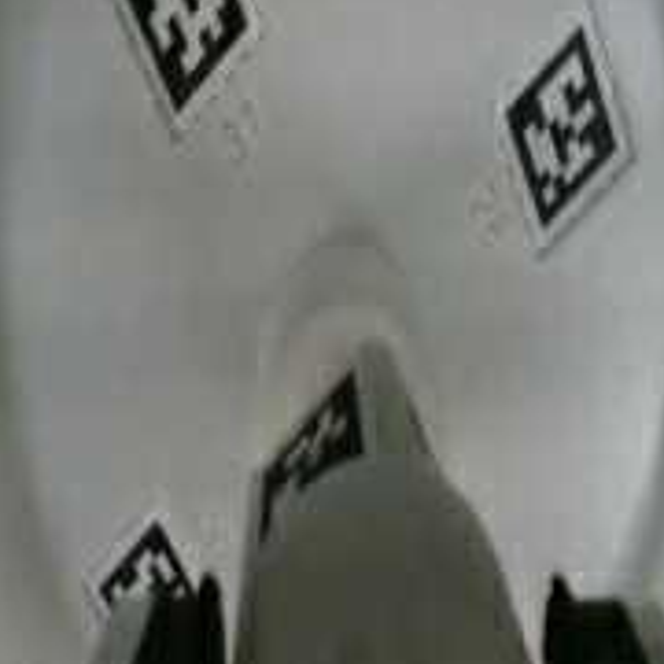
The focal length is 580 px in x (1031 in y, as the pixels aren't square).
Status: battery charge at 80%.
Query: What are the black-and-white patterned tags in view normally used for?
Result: They are normally used as visual markers that a camera can detect to work out identity, position and orientation.
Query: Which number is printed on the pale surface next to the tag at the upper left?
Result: The number 31 is printed next to the upper-left tag.
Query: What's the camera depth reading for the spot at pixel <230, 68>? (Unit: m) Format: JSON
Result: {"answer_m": 0.137}
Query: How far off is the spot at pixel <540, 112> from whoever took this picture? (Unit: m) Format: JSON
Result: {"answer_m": 0.139}
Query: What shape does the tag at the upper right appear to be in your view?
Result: It looks like a slanted diamond.
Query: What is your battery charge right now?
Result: My battery charge is at 80%.
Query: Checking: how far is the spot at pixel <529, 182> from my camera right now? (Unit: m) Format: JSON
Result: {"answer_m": 0.143}
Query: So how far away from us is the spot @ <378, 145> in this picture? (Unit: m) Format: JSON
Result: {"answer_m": 0.141}
